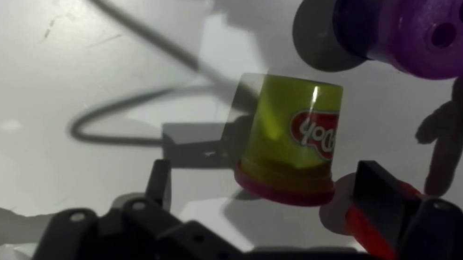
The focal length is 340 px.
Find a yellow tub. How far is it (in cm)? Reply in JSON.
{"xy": [286, 128], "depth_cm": 15.7}
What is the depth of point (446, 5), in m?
0.12
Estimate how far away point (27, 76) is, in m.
0.18
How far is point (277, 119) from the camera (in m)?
0.16
